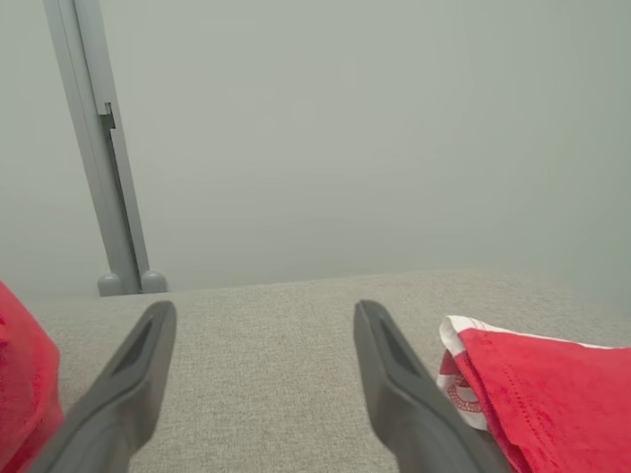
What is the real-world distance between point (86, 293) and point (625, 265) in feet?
3.03

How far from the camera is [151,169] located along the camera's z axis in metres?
0.64

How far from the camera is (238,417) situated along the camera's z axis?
23.4 centimetres

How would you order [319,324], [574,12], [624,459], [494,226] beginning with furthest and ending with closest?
[494,226] > [574,12] > [319,324] > [624,459]

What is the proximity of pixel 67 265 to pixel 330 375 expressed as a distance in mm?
569

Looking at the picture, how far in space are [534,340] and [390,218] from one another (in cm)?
49.7

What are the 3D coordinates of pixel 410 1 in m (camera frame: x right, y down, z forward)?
(0.119, -0.301, 0.612)

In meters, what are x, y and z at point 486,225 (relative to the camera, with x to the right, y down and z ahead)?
(0.271, -0.016, 0.757)

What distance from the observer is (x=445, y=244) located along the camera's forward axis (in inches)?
29.91

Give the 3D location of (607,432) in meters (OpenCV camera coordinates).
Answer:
(0.122, 0.083, 0.194)

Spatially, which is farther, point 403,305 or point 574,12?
point 574,12

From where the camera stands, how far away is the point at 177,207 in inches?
26.18

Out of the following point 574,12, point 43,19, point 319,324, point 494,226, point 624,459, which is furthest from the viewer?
point 494,226

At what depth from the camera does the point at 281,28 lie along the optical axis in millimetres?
598

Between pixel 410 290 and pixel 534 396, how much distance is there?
0.19 metres

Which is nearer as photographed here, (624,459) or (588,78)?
(624,459)

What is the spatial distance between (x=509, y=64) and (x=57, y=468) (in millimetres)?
729

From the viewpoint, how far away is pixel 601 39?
67.2cm

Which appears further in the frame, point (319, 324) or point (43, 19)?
point (43, 19)

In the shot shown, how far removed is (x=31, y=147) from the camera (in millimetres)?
592

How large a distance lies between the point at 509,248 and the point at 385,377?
2.503 feet

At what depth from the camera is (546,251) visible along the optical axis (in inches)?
31.25

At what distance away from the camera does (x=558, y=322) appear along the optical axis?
1.148ft
